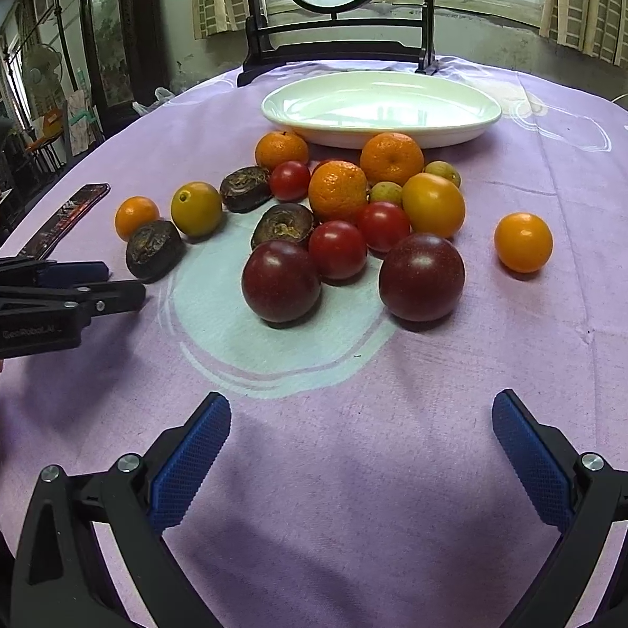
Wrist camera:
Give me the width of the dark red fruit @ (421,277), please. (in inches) 1.5
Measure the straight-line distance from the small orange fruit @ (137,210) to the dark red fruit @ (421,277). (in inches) 8.1
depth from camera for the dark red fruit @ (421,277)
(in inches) 5.3
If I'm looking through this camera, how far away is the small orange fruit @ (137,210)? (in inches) 7.5
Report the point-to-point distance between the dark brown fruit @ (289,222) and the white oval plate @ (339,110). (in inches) 9.2
